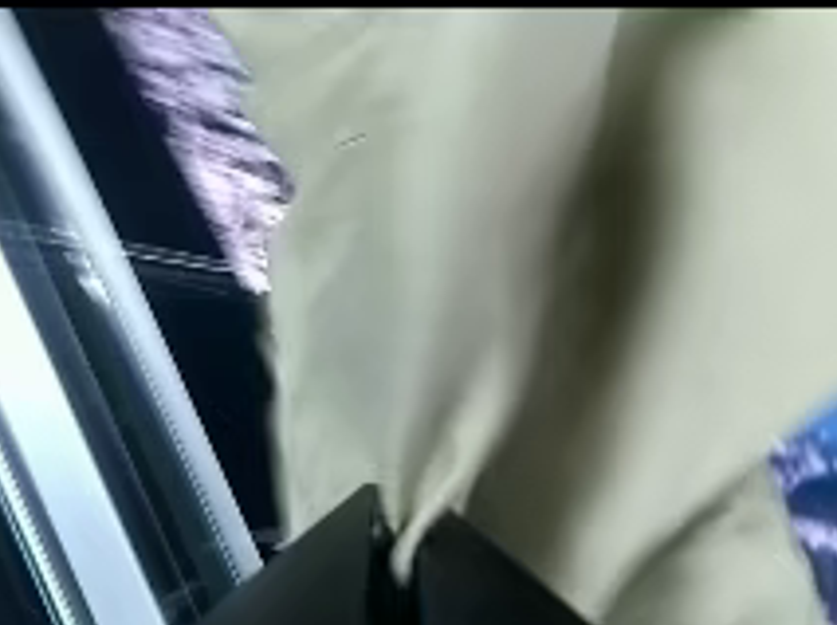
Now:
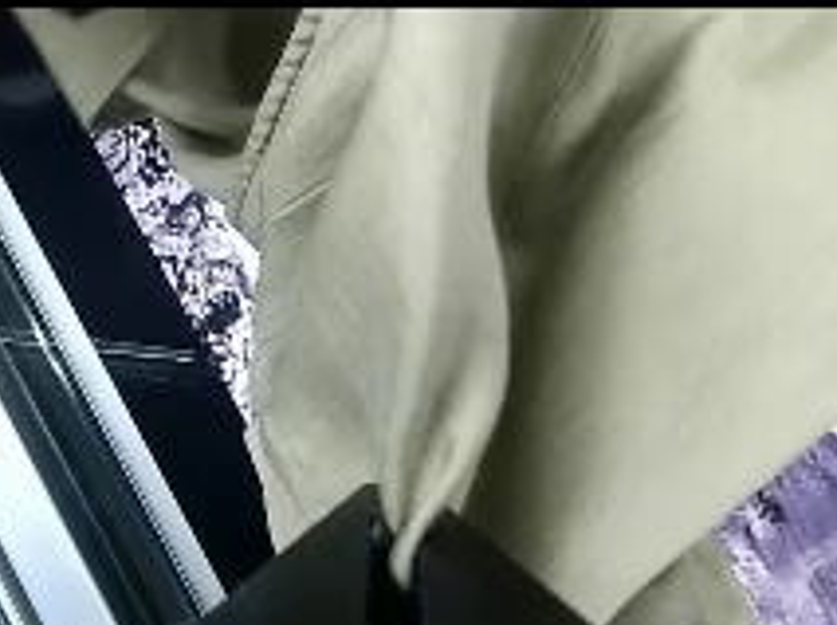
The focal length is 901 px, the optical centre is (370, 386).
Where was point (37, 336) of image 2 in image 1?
[63, 237]
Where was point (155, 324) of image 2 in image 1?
[187, 233]
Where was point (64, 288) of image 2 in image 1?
[94, 188]
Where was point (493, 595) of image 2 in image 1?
on the gripper
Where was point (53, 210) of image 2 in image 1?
[85, 100]
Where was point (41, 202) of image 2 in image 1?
[73, 90]
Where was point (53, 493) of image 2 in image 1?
[72, 406]
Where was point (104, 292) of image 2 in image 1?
[135, 195]
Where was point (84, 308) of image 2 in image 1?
[114, 210]
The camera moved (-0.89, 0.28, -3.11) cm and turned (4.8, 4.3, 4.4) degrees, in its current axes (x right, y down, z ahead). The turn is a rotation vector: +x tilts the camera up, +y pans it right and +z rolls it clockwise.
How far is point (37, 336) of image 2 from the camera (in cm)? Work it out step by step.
Same point in image 1: (63, 237)
Lens distortion: small
With the camera's turn undone = (63, 237) rotated by (-4.8, -4.3, -4.4) degrees = (-19, 337)
Disparity in x = -19 - 37 = -56 px
Pixels from centre = -19 - 370 = -389 px
Depth = (focal length · move right - pixels from centre · move ahead) / disparity = (901 · (-0.89) - (-389) · (-3.11)) / (-56) = (-801.89 - 1209.79) / (-56) = -2011.68 / (-56) = 35.9 cm
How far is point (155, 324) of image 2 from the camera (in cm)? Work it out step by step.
Same point in image 1: (187, 233)
Lens distortion: small
With the camera's turn undone = (187, 233) rotated by (-4.8, -4.3, -4.4) degrees = (109, 325)
Disparity in x = 109 - 155 = -46 px
Pixels from centre = 109 - 370 = -261 px
Depth = (focal length · move right - pixels from centre · move ahead) / disparity = (901 · (-0.89) - (-261) · (-3.11)) / (-46) = (-801.89 - 811.71) / (-46) = -1613.6 / (-46) = 35.1 cm
